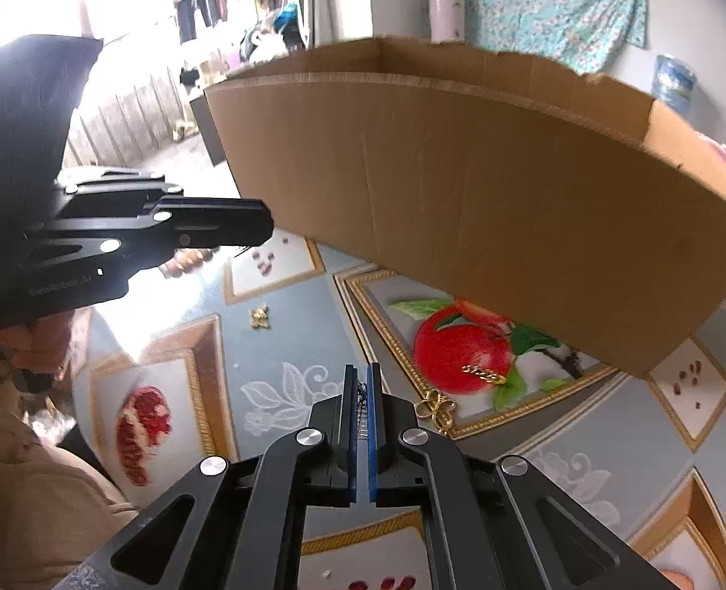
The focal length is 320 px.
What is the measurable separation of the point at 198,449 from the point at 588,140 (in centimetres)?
20.2

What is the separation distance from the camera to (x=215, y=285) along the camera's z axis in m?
0.196

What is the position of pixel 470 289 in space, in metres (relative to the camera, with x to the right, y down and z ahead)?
(0.056, -0.003, 0.157)

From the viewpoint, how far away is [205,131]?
3.894 feet

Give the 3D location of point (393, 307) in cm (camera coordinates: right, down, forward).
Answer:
(1.6, 0.7, 17.1)

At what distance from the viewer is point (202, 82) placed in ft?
3.663

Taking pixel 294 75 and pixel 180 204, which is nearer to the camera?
pixel 180 204

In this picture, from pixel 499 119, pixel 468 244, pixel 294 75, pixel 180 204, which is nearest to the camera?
pixel 499 119

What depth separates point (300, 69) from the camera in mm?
210

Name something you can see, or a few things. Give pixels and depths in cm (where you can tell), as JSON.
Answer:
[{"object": "gold bow brooch", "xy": [435, 405], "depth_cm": 13.3}, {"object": "dark silver chain", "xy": [361, 403]}, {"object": "beige coat", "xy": [10, 449]}, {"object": "gold chain", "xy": [484, 372]}, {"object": "fruit-print cloth", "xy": [277, 372], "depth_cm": 15.2}]

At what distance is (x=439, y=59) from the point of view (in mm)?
243

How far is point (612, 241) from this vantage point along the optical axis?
88 millimetres

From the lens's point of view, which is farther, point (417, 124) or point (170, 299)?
point (170, 299)

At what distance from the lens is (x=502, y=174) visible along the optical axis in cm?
9.9

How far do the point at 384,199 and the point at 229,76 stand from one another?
149mm

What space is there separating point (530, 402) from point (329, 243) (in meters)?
0.150

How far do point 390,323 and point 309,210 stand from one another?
0.277ft

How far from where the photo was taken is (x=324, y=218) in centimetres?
18.4
